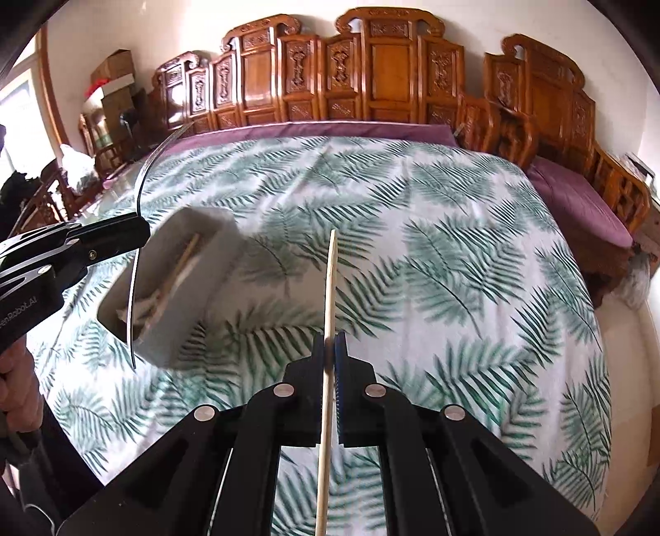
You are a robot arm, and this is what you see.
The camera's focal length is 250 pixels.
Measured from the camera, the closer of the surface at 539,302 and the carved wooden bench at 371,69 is the surface at 539,302.
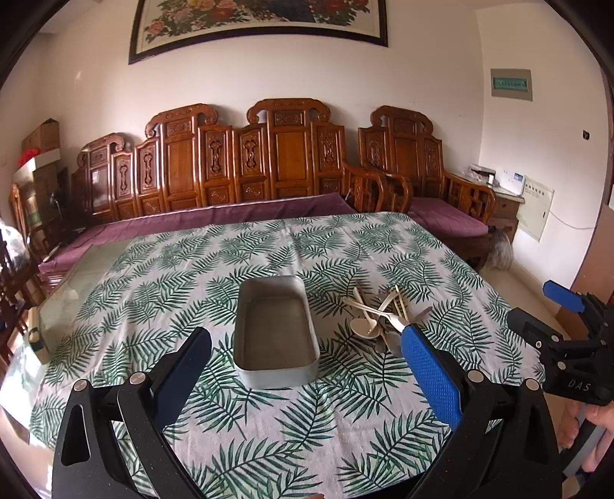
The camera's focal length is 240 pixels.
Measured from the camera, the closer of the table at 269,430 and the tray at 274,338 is the table.
